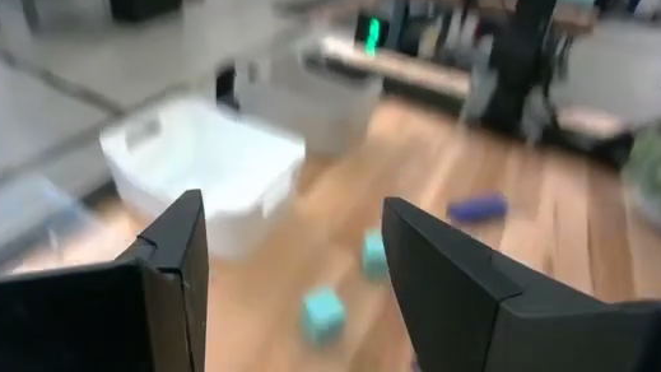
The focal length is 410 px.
1. Is the teal block at column 322, row 307's width under 80 millimeters? Reply YES or NO.
YES
2. Where along the depth axis is the white bin at column 184, row 147, counting from the camera? (in mm)
556 millimeters
3. Estimate the distance from the camera to the purple block at column 479, row 208. (in mm)
498 millimeters
4. what's the real distance the purple block at column 479, row 208 to the white bin at column 184, row 147
(in mm)
384 millimeters
